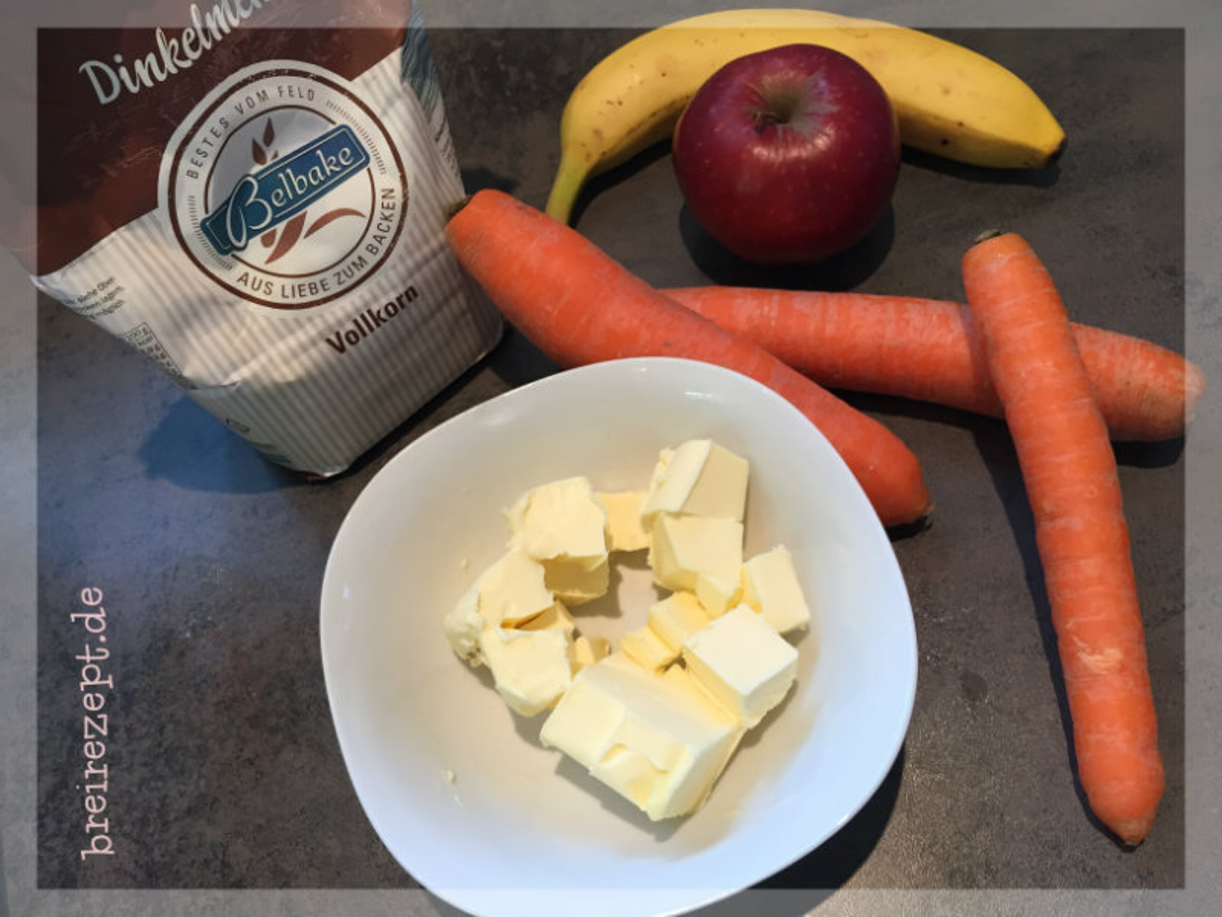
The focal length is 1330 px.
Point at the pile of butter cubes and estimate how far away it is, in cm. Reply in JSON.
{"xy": [656, 665], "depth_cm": 38.3}
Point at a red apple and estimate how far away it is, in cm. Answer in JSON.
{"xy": [788, 155], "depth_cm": 42.4}
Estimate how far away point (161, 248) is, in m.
0.374
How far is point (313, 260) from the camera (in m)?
0.399
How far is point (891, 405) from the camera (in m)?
0.453
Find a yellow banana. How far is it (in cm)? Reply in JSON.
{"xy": [895, 55], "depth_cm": 46.8}
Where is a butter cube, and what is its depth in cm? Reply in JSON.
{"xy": [643, 735], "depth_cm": 35.7}
